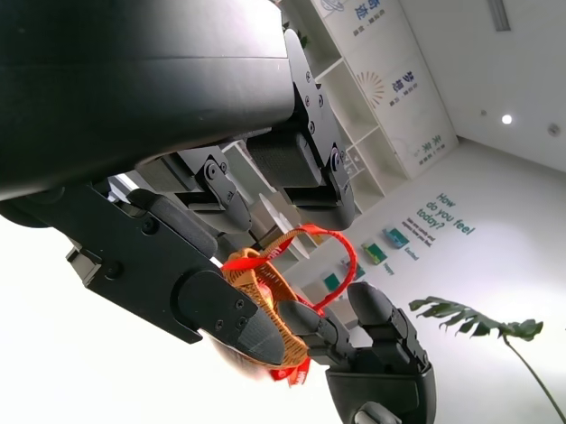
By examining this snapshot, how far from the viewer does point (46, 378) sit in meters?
0.253

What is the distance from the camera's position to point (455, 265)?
3.077m

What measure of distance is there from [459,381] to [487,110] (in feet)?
7.885

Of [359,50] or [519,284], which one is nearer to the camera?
[519,284]

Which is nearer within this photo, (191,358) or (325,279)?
(191,358)

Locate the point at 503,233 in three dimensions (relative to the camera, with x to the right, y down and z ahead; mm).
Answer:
(1882, 181, 2998)

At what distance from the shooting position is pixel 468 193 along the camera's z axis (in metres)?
3.507

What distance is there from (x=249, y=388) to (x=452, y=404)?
2.502 m

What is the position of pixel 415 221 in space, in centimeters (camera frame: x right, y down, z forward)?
(138.3, 9.9, 369.7)

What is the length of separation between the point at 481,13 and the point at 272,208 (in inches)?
89.66

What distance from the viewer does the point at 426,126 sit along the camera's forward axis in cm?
392.7

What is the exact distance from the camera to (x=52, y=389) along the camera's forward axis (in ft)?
0.823

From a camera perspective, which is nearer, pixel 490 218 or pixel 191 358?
pixel 191 358

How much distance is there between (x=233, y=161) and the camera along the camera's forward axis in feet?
13.342

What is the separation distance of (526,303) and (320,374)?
2.450 m

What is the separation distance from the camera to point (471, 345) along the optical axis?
256.6 cm

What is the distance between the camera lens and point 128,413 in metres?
0.289
